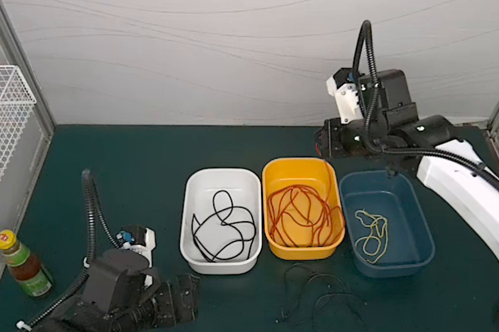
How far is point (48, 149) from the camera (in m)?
1.188
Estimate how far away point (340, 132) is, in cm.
75.9
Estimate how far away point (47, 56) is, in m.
1.087
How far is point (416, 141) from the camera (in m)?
0.609
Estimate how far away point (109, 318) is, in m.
0.530
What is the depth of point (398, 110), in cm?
66.1
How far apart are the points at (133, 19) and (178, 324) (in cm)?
67.9
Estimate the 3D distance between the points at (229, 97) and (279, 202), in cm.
29.7
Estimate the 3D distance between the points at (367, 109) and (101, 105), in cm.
77.9
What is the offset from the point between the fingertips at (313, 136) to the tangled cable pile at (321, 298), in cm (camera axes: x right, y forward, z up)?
2.2, 5.3, -31.3
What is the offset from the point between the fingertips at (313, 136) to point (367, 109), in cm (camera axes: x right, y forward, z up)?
5.5, -18.6, 2.6
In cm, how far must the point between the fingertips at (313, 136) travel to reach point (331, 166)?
22.1
